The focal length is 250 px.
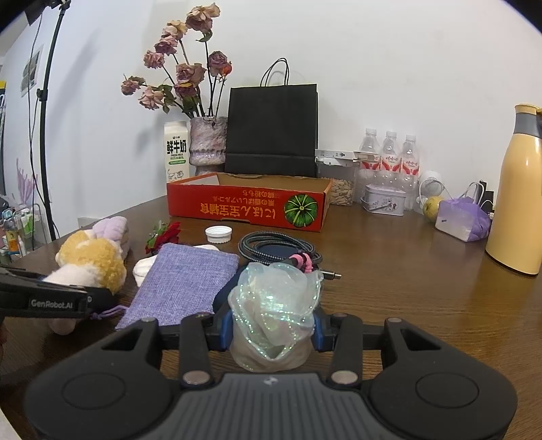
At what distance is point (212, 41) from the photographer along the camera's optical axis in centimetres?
64.4

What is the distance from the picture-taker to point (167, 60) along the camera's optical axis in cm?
69.6

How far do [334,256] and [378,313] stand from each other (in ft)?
0.442

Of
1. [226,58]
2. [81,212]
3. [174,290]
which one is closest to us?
[174,290]

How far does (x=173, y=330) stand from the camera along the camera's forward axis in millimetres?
90

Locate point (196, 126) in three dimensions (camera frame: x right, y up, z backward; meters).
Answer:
(-0.217, 0.340, -0.648)

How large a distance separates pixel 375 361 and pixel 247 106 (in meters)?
0.669

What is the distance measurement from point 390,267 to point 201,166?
58.6 centimetres

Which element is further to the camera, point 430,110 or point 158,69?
point 158,69

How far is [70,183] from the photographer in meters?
1.019

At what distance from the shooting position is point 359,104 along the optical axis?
631 mm

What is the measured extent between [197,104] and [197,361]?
0.745 meters

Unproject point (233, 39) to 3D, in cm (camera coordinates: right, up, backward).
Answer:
(-13.0, 68.8, -63.1)

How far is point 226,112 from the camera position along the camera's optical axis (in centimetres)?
73.8

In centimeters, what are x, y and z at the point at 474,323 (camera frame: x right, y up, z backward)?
(21.6, -8.4, -19.3)

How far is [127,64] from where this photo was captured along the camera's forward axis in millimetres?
731

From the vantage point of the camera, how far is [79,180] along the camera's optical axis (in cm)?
99.4

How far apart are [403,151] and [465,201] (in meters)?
0.262

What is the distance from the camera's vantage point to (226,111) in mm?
736

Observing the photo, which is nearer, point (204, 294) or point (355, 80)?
point (204, 294)

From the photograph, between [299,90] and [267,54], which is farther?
[267,54]

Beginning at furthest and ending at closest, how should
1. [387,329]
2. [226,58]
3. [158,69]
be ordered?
[158,69] → [226,58] → [387,329]

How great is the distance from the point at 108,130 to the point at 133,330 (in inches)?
45.64
